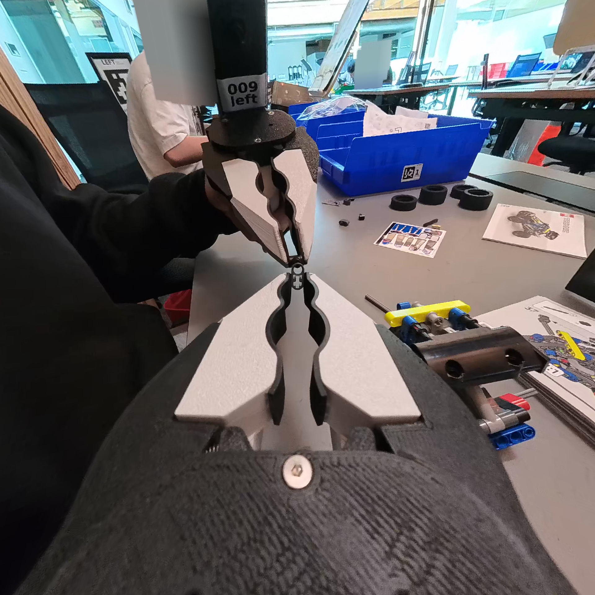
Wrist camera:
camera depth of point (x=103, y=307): 0.224 m
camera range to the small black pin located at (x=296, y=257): 0.158 m
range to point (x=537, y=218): 0.366 m
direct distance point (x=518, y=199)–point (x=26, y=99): 1.014 m
